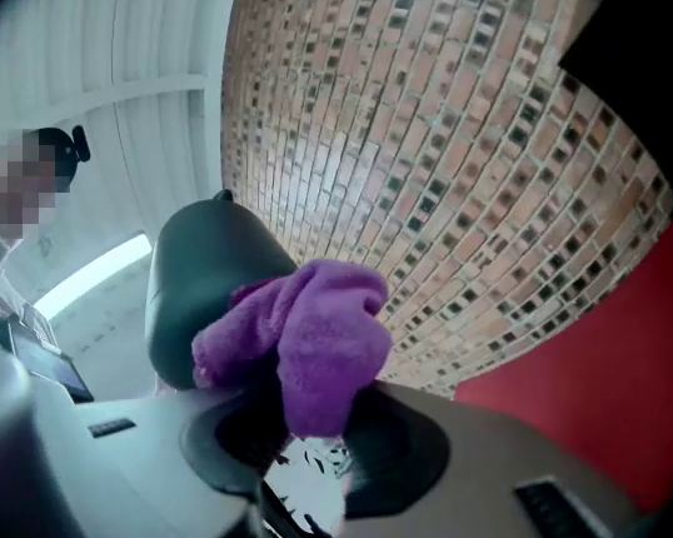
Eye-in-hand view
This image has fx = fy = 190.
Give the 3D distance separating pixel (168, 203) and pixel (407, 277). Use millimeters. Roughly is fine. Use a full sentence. distance from pixel (168, 203) to pixel (407, 277) is roughly 2029 millimeters
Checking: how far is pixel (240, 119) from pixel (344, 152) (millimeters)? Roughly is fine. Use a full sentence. The segment joining pixel (240, 119) and pixel (344, 152) has a length of 716 millimeters.
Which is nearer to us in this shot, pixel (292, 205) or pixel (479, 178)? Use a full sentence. Of the two, pixel (292, 205) and pixel (479, 178), the one nearest the camera is pixel (479, 178).
